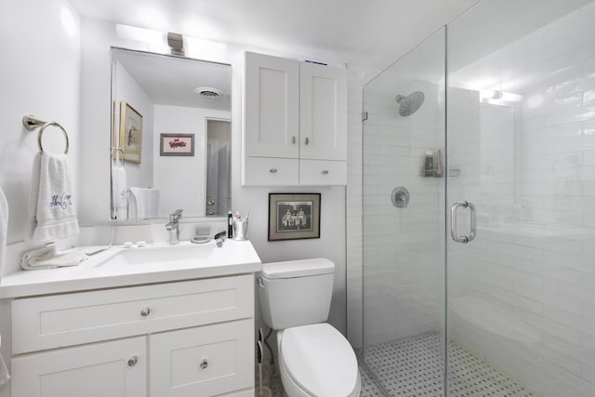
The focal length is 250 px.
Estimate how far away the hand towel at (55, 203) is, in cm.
106.1
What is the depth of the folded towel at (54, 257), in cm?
108.3
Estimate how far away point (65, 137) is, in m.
1.06
